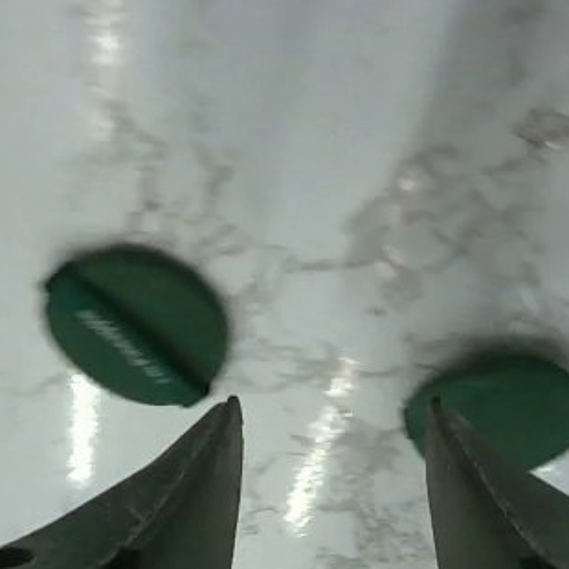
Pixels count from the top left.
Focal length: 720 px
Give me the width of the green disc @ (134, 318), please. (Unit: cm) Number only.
5.0

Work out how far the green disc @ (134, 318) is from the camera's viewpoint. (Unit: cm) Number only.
19.4

